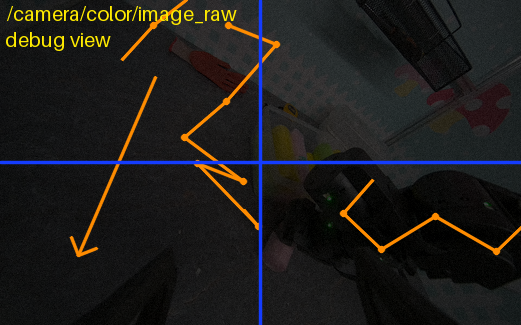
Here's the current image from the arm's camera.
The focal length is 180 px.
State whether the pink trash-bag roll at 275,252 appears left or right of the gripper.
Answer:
To line up with the pink trash-bag roll at 275,252, the gripper must shift right.
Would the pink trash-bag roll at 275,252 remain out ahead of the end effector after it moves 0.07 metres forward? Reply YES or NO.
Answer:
YES
